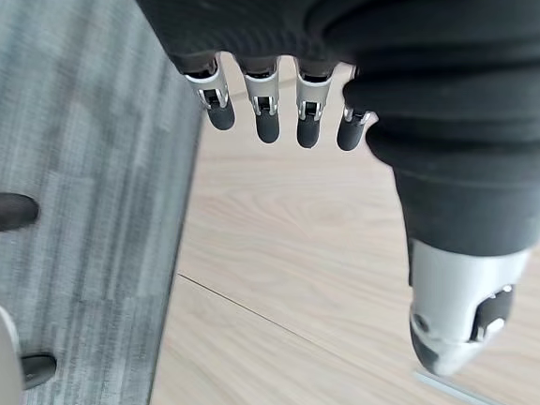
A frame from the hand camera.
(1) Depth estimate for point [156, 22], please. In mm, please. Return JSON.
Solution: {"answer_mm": 82}
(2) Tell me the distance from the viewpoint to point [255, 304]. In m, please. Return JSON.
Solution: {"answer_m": 0.512}
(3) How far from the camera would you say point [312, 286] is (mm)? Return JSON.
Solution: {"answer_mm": 434}
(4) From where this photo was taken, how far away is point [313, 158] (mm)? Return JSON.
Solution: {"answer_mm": 467}
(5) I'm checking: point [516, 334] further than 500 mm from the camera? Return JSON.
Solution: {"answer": false}
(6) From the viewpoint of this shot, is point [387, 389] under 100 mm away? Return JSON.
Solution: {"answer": false}
